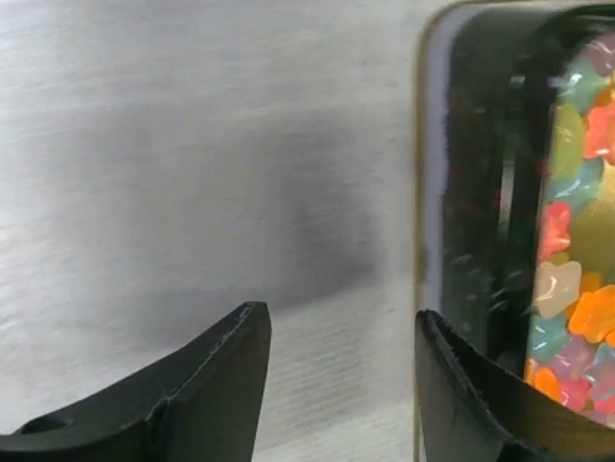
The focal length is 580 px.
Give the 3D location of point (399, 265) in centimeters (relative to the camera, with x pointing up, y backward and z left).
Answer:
(-1.0, -17.3, -2.8)

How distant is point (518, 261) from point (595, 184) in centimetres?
6.5

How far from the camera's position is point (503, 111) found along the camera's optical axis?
11.4 cm

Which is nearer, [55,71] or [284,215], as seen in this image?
[55,71]

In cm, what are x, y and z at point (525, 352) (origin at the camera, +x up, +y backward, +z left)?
(-2.8, -12.8, -5.0)

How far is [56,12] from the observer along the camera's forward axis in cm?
12.5

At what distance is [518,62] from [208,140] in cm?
7.3

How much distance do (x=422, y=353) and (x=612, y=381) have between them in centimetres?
11.7

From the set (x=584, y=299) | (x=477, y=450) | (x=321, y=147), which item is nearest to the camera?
(x=477, y=450)

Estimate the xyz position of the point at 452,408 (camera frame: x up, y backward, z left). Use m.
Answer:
(-0.028, -0.087, -0.023)

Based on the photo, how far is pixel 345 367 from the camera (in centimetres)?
18.2

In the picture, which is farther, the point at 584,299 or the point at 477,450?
the point at 584,299

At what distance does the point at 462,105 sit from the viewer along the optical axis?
13.4cm

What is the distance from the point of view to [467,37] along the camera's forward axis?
133mm

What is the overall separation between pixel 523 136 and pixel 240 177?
0.070 metres

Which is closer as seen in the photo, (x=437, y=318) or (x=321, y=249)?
(x=437, y=318)

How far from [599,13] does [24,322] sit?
0.486 feet

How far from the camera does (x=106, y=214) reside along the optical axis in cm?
14.4

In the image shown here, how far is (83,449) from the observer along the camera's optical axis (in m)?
0.057

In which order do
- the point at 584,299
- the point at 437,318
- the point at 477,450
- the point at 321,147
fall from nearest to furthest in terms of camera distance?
the point at 477,450 → the point at 437,318 → the point at 321,147 → the point at 584,299

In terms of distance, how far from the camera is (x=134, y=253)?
150mm

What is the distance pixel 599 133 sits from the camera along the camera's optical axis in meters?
0.161

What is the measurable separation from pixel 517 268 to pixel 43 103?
109mm
